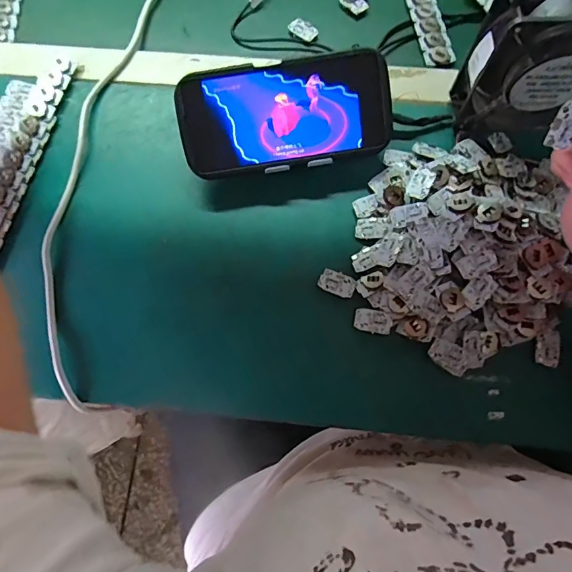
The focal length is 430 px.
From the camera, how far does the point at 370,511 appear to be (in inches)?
8.94

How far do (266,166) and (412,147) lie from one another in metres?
0.133

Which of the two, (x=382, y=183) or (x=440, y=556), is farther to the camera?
(x=382, y=183)

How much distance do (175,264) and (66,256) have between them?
3.74 inches

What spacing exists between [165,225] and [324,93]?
18.0 cm

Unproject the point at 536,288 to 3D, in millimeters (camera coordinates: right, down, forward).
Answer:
(195, 2, 335)

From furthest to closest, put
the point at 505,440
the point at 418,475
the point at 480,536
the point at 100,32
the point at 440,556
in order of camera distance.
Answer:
the point at 100,32
the point at 505,440
the point at 418,475
the point at 480,536
the point at 440,556

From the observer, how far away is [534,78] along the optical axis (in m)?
0.335

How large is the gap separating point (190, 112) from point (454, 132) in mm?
237

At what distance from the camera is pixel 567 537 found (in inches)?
8.85

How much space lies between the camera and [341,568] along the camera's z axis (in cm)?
19.0

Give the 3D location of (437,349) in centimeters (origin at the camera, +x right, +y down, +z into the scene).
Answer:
(11.9, 5.0, 33.6)

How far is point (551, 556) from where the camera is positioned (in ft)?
0.719

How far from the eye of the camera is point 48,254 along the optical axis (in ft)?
1.240

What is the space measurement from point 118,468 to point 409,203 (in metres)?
0.959

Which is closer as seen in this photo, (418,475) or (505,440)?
(418,475)

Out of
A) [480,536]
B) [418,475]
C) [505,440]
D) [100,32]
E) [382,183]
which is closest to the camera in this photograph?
[480,536]

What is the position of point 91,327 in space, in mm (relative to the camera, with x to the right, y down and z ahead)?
(-166, 35, 366)

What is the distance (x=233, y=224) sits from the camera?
38.3cm

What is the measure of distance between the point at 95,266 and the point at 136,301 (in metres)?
0.049

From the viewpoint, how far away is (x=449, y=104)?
1.336ft

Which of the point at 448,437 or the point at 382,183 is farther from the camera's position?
the point at 382,183

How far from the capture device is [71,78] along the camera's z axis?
420 mm
